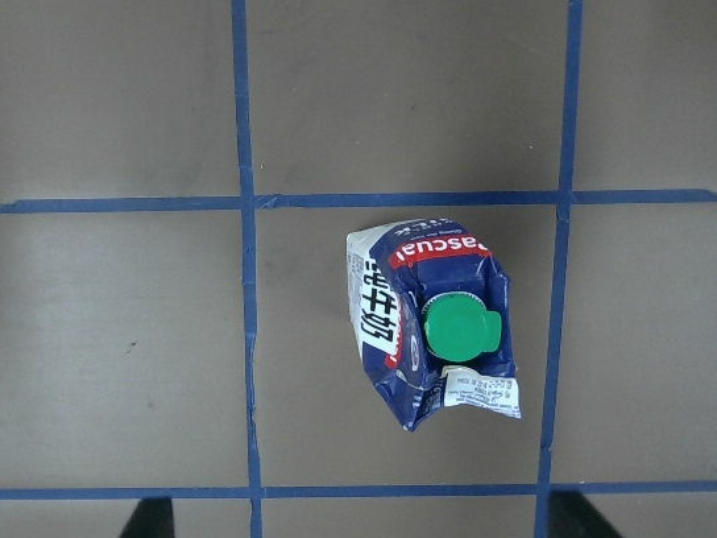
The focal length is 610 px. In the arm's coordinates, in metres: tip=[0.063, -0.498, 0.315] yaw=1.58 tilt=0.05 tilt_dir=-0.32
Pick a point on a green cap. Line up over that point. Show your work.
Green cap: at (461, 331)
Spot straight below the gripper: (334, 303)
Gap right in the picture ≈ 0.055 m
Gap up in the picture ≈ 0.019 m (as if seen from straight overhead; perspective puts the point's pixel below the landing spot)
Picture right, in the arm's axes = (cos(yaw), sin(yaw)) = (cos(1.58), sin(1.58)) = (-0.009, 1.000)
Picture up, in the arm's axes = (-sin(yaw), cos(yaw)) = (-1.000, -0.009)
Move = gap right × picture right + gap up × picture up = 0.055 × (-0.009, 1.000) + 0.019 × (-1.000, -0.009) = (-0.019, 0.055) m
New position = tip + move = (0.063, -0.498) + (-0.019, 0.055) = (0.044, -0.443) m
Length of the move = √((-0.019)² + 0.055²) = 0.058 m
Already lined up (within 0.02 m)? 0.058 ≥ 0.02, so no
